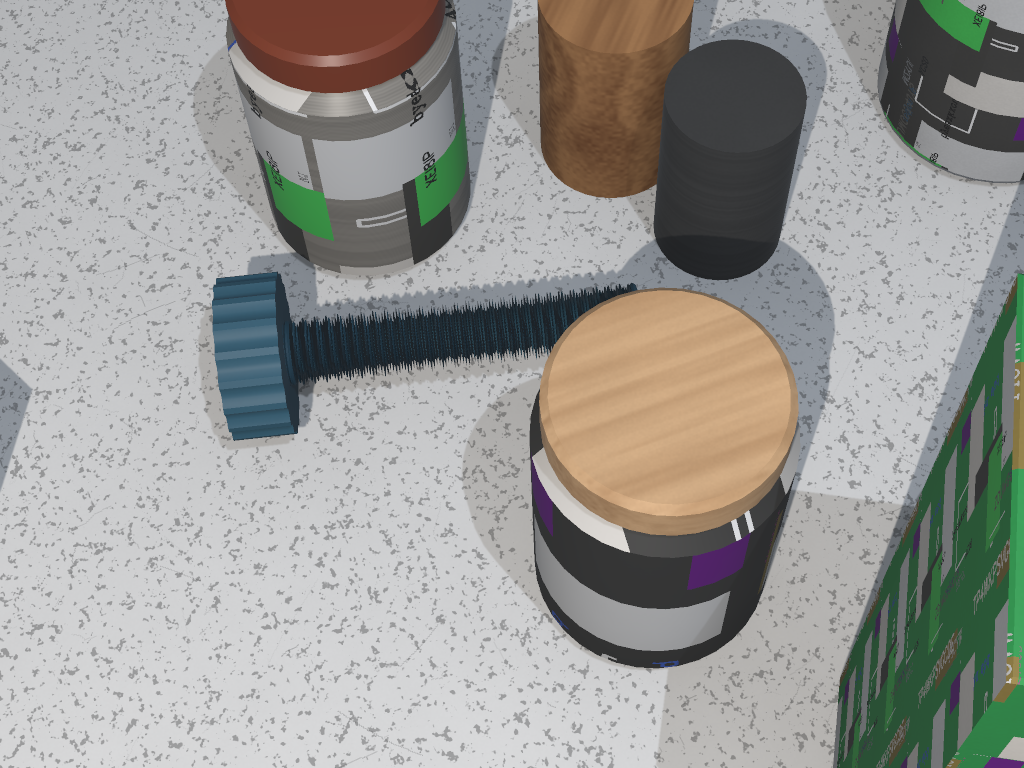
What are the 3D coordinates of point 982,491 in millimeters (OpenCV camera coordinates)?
(81, 18, 290)

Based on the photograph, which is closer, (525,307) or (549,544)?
(549,544)

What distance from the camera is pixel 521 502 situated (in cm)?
49.8

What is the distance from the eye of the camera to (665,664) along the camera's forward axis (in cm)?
46.4

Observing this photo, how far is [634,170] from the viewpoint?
0.54m

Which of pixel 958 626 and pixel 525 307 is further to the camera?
pixel 525 307

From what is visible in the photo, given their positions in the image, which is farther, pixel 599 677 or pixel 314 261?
pixel 314 261

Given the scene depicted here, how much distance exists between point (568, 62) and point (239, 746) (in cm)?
21.6

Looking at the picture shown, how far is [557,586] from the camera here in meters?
0.45

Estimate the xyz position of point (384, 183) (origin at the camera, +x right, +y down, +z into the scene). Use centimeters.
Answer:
(-3.7, -5.8, 48.9)

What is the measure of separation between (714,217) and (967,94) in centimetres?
8.7

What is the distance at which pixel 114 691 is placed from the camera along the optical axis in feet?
1.55

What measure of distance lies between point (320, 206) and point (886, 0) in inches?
8.63

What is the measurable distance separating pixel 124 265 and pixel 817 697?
0.831 ft

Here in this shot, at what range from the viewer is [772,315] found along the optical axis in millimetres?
526

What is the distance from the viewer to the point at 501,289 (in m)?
0.53

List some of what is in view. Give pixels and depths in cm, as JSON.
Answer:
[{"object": "bolt", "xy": [292, 352], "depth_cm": 48.9}]

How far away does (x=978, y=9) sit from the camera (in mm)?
481
